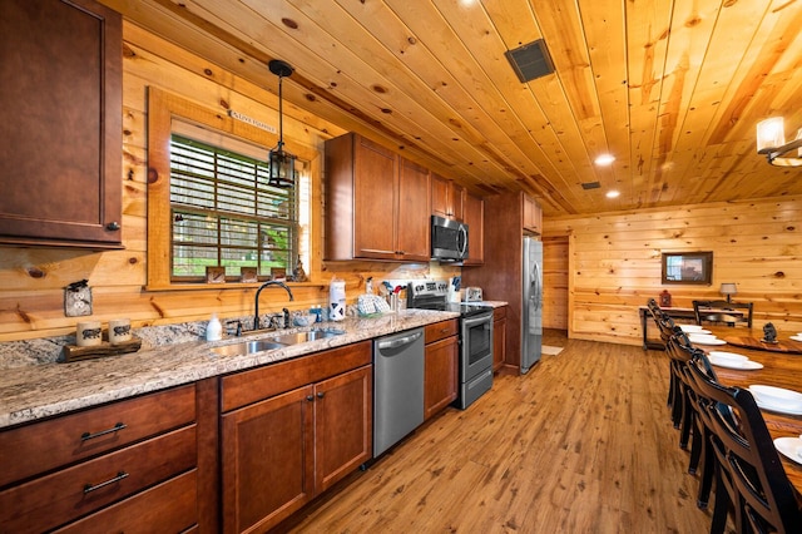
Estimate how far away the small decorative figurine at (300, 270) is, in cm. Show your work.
Endpoints: (298, 254), (302, 282)
Actual size ≈ 20.6 cm
Size in the image = √((302 - 298)² + (282 - 254)²) = 28 px
Focal length ≈ 330 px
Depth = focal length · actual size / size in the image = 330 · 20.6 / 28 = 242.8 cm
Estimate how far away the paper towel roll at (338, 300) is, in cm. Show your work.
Endpoints: (337, 279), (337, 321)
Actual size ≈ 32.0 cm
Size in the image = 321 - 279 = 42 px
Depth = focal length · actual size / size in the image = 330 · 32.0 / 42 = 251.4 cm
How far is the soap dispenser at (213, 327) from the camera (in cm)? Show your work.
Endpoints: (214, 314), (214, 341)
Actual size ≈ 15.2 cm
Size in the image = 341 - 314 = 27 px
Depth = focal length · actual size / size in the image = 330 · 15.2 / 27 = 185.8 cm
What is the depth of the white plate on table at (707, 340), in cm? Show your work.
Endpoints: (688, 338), (725, 341)
Actual size ≈ 28.2 cm
Size in the image = √((725 - 688)² + (341 - 338)²) = 37 px
Depth = focal length · actual size / size in the image = 330 · 28.2 / 37 = 251.5 cm
